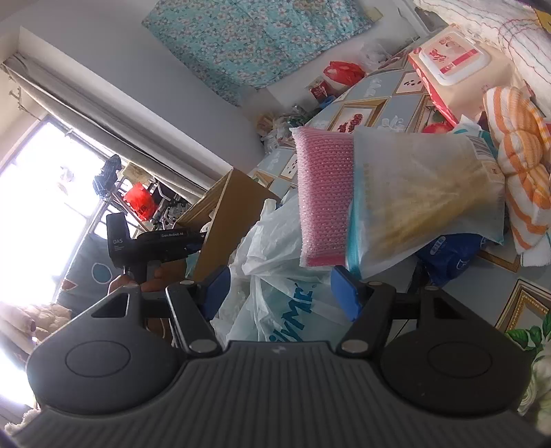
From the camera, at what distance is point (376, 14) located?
1.06 metres

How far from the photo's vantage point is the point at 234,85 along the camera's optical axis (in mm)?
1650

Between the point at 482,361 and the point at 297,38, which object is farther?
the point at 297,38

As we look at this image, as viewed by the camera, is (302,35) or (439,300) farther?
(302,35)

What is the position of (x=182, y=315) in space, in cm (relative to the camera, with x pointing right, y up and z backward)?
(-3.0, -2.8, -7.3)

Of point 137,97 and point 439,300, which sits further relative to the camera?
point 137,97

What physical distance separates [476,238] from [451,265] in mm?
30

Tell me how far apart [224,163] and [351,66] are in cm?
104.3

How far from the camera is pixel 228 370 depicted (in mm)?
51

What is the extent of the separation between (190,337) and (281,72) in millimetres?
1788

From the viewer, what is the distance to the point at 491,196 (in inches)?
5.36

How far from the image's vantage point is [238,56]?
4.829 feet

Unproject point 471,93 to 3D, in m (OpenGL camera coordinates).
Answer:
(0.207, 0.143, -0.195)

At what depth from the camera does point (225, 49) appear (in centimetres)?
144.7

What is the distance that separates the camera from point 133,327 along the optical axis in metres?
0.06

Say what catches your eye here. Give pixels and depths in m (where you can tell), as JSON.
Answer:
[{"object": "patterned tablecloth", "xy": [386, 107]}, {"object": "orange-striped soft toy", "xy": [520, 165]}, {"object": "pink bubble-wrap pack", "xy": [324, 196]}, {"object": "white plastic bag", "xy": [276, 276]}, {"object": "blue packet", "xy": [448, 255], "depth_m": 0.177}]

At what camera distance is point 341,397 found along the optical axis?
44 millimetres

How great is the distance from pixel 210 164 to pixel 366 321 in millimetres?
1718
